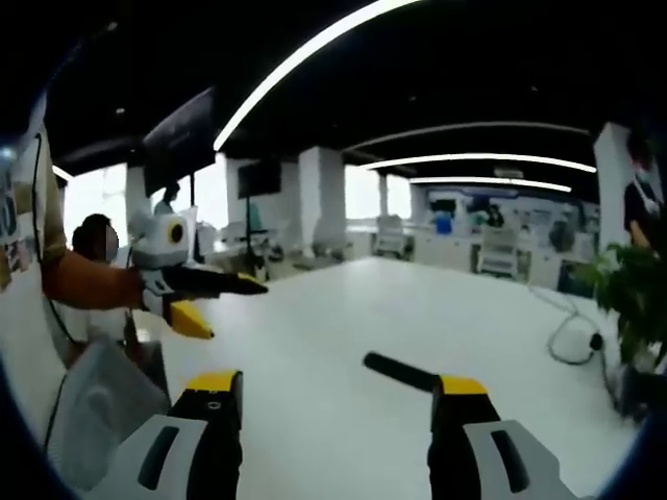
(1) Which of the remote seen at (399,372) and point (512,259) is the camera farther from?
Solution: point (512,259)
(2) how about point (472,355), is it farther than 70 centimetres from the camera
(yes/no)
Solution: no
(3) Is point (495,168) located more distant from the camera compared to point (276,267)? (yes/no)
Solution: yes
